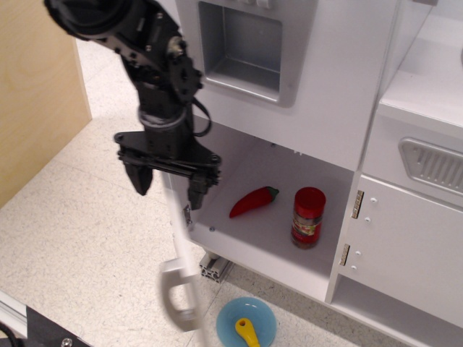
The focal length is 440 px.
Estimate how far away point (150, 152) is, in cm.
39.3
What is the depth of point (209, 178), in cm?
40.4
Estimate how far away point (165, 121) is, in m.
0.356
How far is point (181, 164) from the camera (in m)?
0.411
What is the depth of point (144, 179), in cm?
43.8
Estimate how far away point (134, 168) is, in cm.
41.1
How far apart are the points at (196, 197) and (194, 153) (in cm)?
4.6
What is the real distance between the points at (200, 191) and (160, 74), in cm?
11.8
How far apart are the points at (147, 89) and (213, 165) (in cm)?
9.1
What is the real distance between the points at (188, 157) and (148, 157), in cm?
4.6
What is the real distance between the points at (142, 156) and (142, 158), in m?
0.003
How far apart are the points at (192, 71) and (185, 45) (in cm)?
3.0
